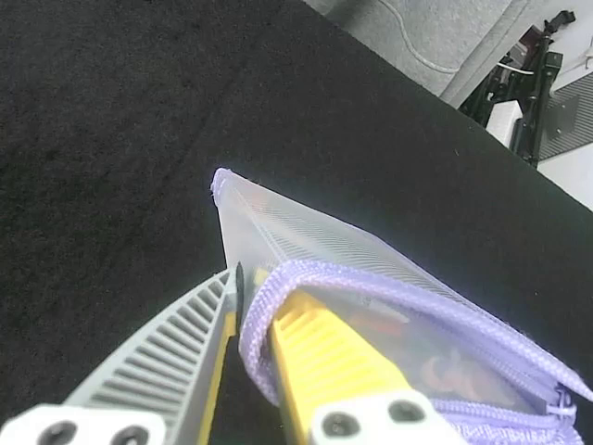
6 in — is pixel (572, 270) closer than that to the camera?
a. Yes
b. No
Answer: b.
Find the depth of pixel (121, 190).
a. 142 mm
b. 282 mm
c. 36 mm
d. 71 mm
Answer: b.
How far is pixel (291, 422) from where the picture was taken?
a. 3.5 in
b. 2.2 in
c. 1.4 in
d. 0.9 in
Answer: a.
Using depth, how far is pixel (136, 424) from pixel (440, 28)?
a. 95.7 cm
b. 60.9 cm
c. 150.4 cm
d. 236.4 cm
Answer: b.
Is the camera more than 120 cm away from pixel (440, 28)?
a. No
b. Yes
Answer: a.
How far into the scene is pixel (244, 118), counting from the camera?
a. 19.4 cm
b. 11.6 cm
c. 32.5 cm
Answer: c.
